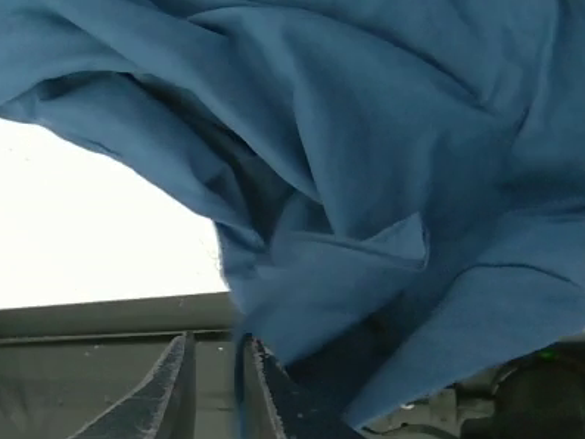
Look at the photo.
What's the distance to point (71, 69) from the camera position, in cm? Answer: 36.7 cm
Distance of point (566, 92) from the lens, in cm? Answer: 32.1 cm
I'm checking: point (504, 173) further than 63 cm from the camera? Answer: no
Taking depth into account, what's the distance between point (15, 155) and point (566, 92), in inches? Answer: 15.7 in
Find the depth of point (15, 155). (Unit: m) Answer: 0.464 m
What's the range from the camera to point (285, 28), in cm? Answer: 34.4 cm
